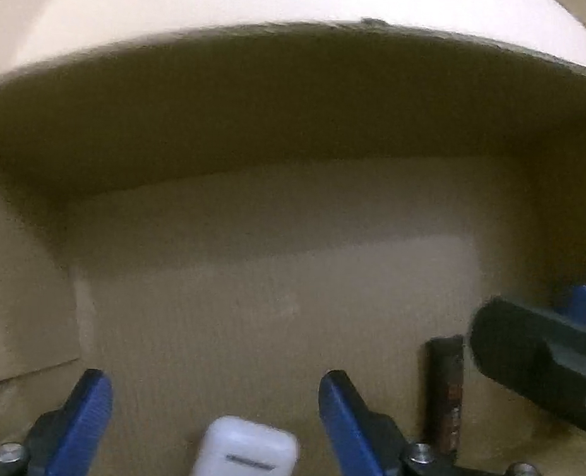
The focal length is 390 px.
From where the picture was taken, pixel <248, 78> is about 4 inches away.
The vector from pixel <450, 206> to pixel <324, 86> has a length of 5 inches.
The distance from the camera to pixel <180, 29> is 3 inches.
